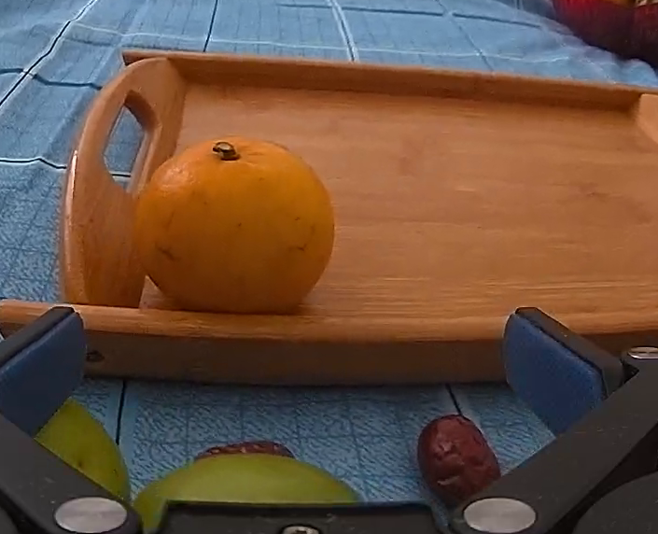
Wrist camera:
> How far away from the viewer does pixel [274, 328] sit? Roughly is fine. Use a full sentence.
Seen from the camera, pixel [274, 328] lies at a depth of 21 centimeters.
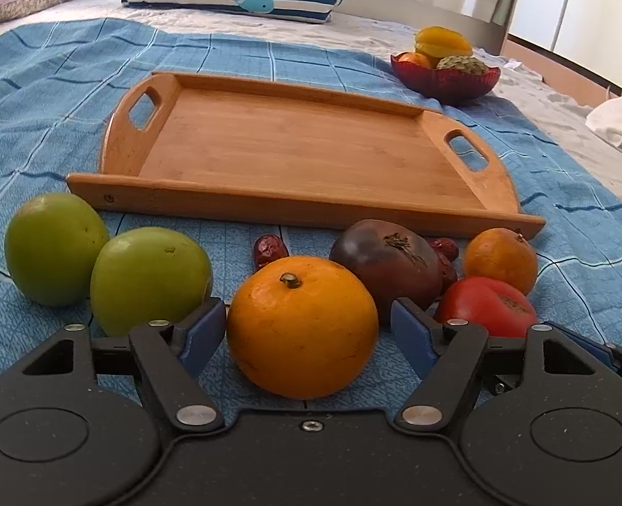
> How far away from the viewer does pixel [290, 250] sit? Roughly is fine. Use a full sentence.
Seen from the camera, pixel [290, 250] lies at a depth of 24 centimeters.
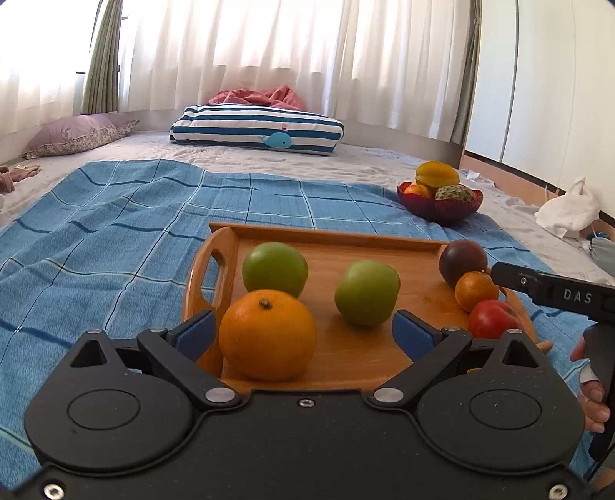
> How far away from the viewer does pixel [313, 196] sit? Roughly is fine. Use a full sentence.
Seen from the camera, pixel [313, 196] lies at a depth of 59 centimeters.
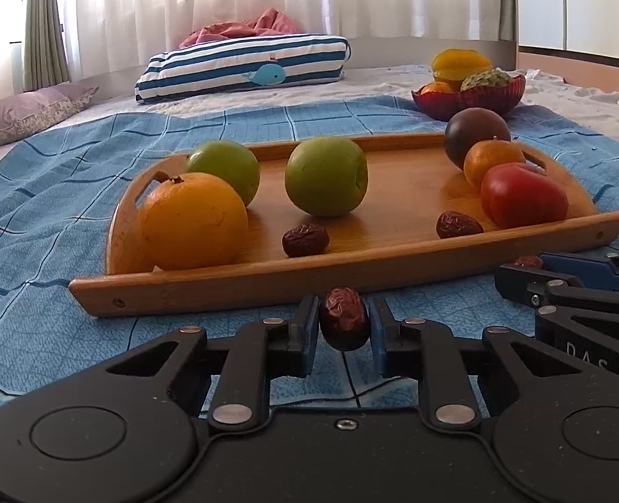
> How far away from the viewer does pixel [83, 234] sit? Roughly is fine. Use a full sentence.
Seen from the camera, pixel [83, 234] lies at a depth of 28 centimeters.
